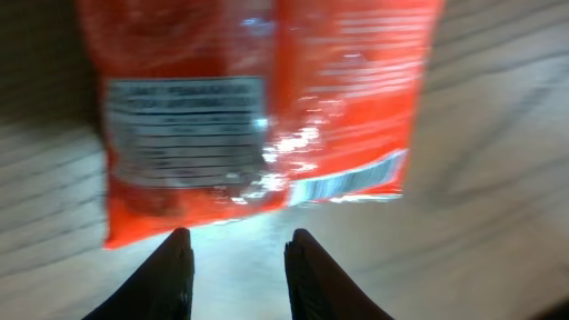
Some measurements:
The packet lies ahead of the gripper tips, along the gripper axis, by 1.6 centimeters.
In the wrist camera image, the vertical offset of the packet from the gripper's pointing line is 5.6 centimeters up.
